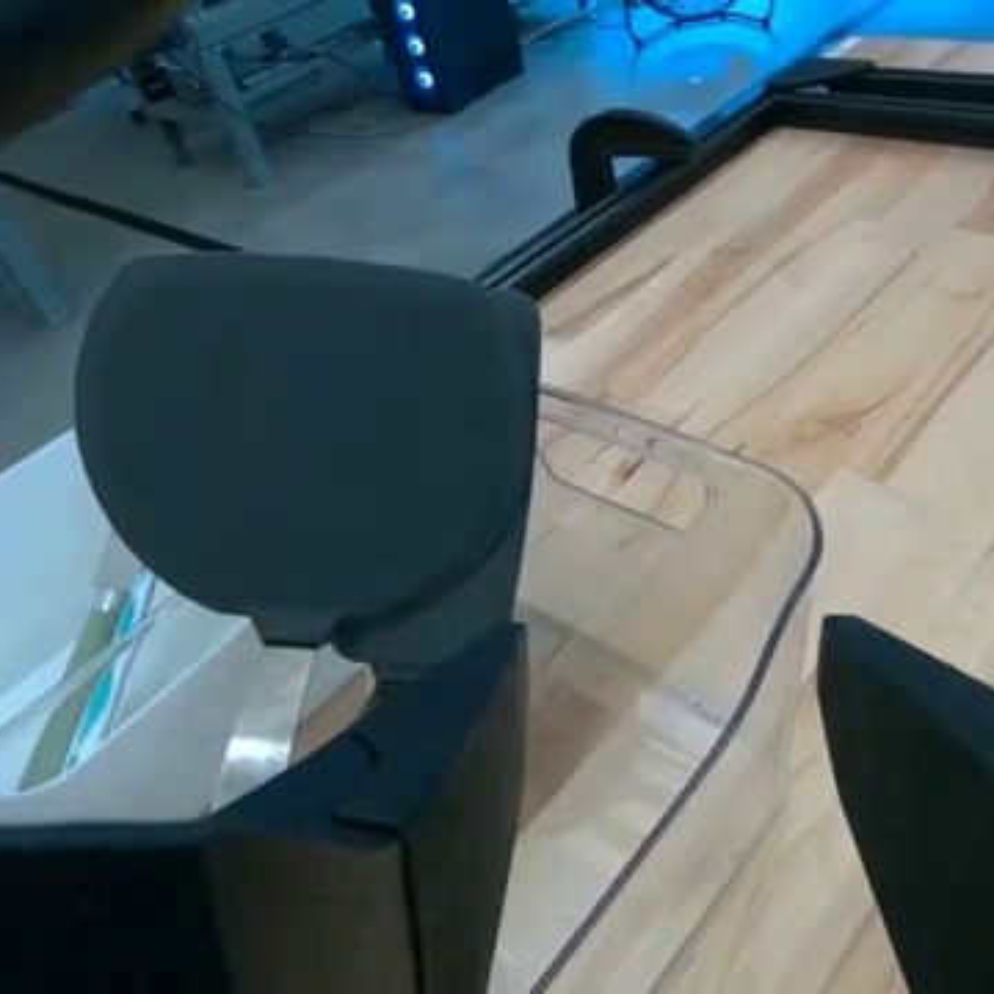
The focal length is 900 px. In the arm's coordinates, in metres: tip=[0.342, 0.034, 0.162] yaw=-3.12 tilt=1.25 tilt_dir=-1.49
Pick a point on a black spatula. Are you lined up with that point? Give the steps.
Black spatula: at (310, 440)
Going straight down, the gripper lands: below the picture
Error right in the picture: about -0.103 m
Error up in the picture: about 0.136 m
Picture right, in the arm's axes = (cos(yaw), sin(yaw)) = (cos(-3.12), sin(-3.12)) = (-1.000, -0.022)
Picture up, in the arm's axes = (-sin(yaw), cos(yaw)) = (0.022, -1.000)
Move = error right * picture right + error up * picture up = -0.103 * (-1.000, -0.022) + 0.136 * (0.022, -1.000) = (0.106, -0.134) m
Goal = tip + move = (0.342, 0.034) + (0.106, -0.134) = (0.448, -0.100) m
Distance to move = sqrt(0.106^2 + (-0.134)^2) = 0.171 m
Lined up (within 0.02 m)? 0.171 >= 0.02, so no
